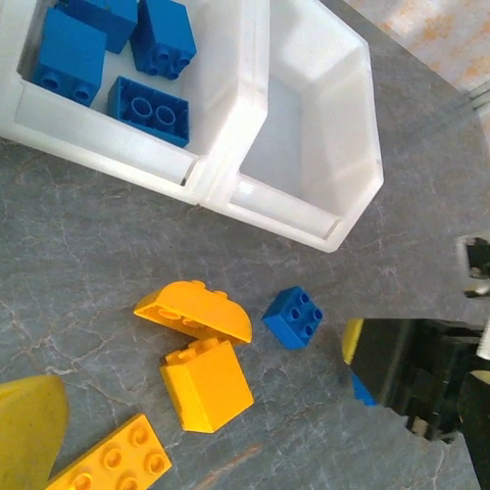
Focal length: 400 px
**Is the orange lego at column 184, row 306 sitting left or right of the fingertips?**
left

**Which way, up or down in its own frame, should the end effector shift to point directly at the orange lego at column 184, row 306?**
down

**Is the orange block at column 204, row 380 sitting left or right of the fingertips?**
left

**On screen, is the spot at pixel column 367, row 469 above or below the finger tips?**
below

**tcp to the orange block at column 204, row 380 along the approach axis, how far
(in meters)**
0.090 m

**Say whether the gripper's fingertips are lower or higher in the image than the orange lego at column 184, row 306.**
lower

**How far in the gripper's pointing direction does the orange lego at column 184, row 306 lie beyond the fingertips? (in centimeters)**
11.1 cm

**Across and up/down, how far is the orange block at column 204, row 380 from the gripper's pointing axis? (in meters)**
left 0.029 m; down 0.084 m

